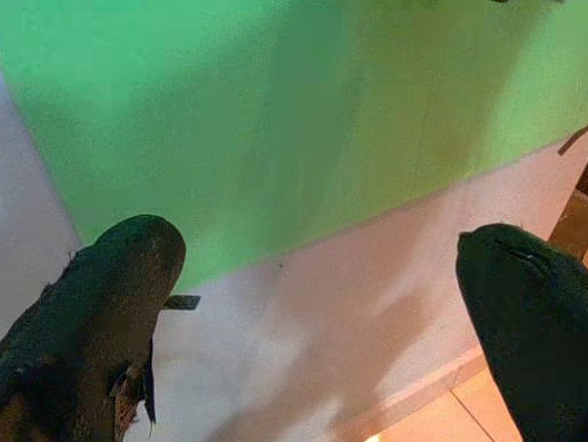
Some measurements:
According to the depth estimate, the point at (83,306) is 6.6 centimetres from the camera.
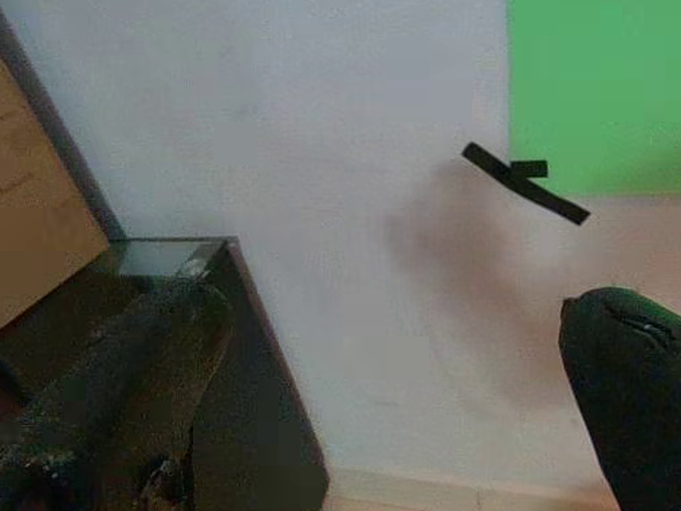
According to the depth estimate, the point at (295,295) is 67.6 centimetres from the camera.
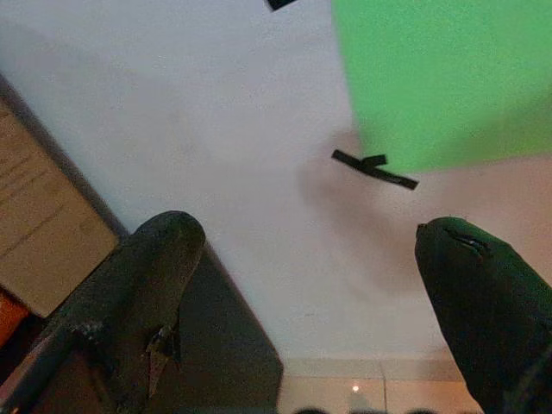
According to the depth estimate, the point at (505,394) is 6.6 centimetres from the camera.
